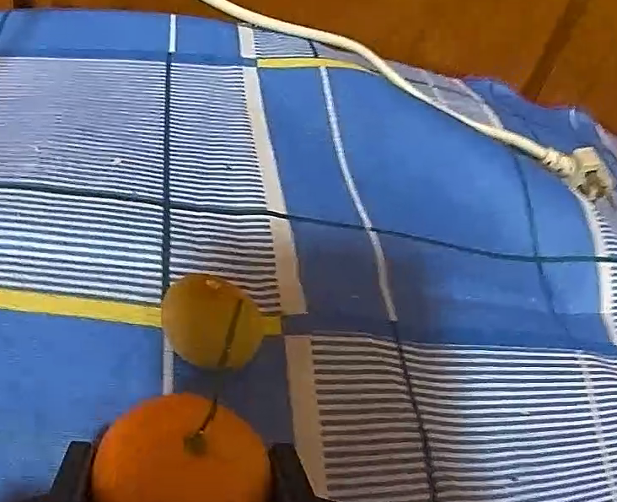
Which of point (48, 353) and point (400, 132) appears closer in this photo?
point (48, 353)

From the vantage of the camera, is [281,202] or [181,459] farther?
[281,202]

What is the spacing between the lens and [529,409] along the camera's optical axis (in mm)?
175

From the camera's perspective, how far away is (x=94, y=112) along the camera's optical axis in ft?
0.670

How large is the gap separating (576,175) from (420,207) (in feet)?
0.455

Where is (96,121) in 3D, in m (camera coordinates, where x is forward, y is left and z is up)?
(0.200, 0.086, 0.057)

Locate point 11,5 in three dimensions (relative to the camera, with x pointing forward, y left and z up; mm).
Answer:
(267, 177, 167)

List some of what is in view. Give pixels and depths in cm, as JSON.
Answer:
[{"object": "blue checked cloth", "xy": [32, 171], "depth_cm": 16.9}, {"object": "orange", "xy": [179, 488], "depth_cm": 8.9}, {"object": "small yellow-green fruit", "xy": [213, 321], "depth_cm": 13.4}]

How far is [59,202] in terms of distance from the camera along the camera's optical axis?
0.163 m

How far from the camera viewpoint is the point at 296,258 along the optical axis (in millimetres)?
182

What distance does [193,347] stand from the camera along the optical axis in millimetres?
133

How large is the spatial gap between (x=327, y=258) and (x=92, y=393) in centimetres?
9.6

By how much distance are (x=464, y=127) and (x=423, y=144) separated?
1.15 inches

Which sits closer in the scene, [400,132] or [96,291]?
[96,291]

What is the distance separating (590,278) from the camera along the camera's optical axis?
0.232 m

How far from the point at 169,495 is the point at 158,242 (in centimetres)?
9.6

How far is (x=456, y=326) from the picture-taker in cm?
18.8

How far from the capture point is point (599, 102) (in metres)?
0.416
